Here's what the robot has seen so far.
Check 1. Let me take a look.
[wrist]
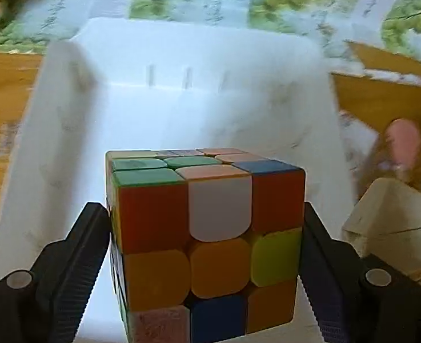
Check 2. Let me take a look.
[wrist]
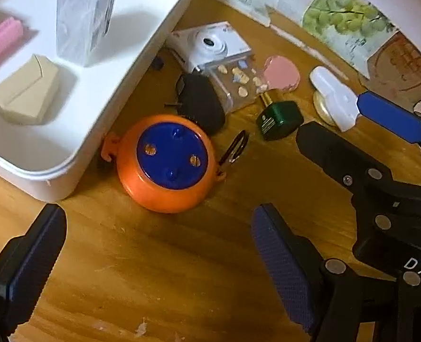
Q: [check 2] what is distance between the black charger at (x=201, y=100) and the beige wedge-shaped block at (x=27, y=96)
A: 5.8 inches.
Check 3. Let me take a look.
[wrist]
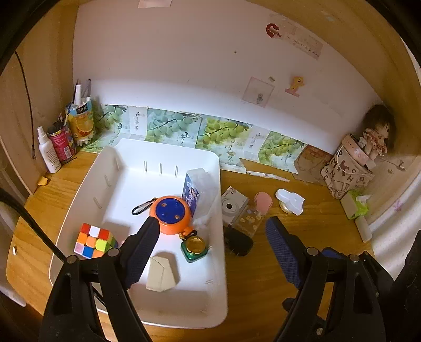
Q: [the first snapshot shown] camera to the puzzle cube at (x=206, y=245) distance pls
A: 3.7 inches.
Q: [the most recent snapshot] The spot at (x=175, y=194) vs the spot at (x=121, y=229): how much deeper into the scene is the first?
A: 3.4 inches.
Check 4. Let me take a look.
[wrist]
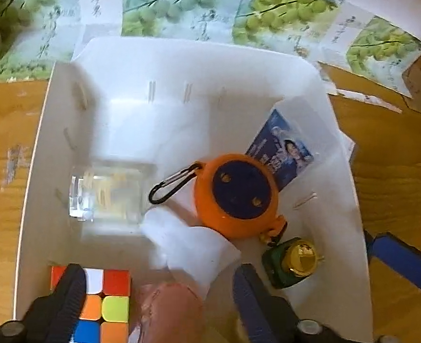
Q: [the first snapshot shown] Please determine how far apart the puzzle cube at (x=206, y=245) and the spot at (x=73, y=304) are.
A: 1.5 inches.
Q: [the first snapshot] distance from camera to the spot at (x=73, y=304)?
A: 3.2 inches.
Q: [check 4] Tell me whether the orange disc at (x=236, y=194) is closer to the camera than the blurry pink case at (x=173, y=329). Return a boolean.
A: False
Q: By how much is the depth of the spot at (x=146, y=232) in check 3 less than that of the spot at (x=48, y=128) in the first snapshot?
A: 7.3 inches.
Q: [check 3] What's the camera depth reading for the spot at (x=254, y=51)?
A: 11.6 inches.
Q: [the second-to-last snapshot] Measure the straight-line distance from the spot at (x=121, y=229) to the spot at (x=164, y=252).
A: 3.6 inches.
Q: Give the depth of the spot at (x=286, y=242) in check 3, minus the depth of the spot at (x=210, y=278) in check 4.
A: -5.9 inches.
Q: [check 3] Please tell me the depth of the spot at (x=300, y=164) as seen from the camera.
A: 22.0 inches.
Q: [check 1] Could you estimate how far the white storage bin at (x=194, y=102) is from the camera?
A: 14.0 inches.
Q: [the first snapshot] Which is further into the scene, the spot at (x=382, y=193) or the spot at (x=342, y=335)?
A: The spot at (x=382, y=193).
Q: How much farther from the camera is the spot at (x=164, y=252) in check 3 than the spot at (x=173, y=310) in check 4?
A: 2.3 inches.
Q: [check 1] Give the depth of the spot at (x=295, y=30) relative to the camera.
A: 17.0 inches.
